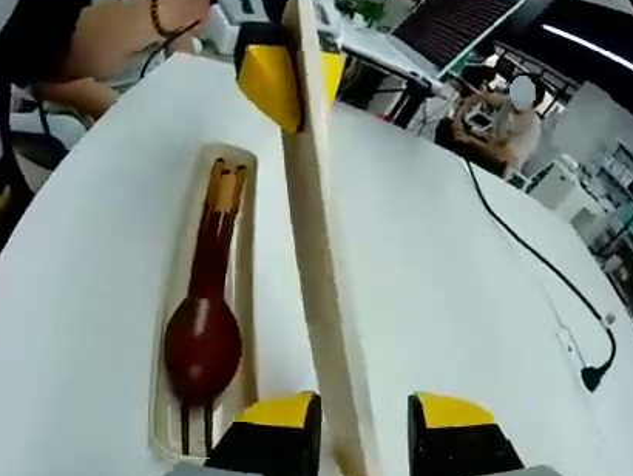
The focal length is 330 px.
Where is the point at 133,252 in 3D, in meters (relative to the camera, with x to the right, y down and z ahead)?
(-0.118, 0.008, 0.186)

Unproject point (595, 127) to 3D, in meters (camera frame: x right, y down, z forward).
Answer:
(4.209, -1.807, 3.453)

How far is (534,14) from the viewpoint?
1.086 meters

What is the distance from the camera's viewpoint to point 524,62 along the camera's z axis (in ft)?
13.685

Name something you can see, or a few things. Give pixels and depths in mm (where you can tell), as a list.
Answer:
- dark red-brown spoon (201, 342): 141 mm
- black cable (542, 258)
- cutlery case (170, 411): 133 mm
- white tabletop (494, 342): 266 mm

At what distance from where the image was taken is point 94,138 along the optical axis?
0.238 metres

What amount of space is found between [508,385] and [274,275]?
0.735 ft

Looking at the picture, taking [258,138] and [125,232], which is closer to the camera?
[125,232]

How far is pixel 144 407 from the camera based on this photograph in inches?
5.06

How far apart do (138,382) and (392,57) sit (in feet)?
1.847

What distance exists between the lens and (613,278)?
2.819 m

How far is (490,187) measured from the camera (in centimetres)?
60.7

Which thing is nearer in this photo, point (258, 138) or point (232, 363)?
point (232, 363)

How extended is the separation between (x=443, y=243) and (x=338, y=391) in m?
0.274

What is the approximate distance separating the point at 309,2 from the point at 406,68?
1.385 ft

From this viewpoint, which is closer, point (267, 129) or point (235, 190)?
point (235, 190)

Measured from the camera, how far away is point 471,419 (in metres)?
0.075

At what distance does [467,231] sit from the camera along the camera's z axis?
0.407m
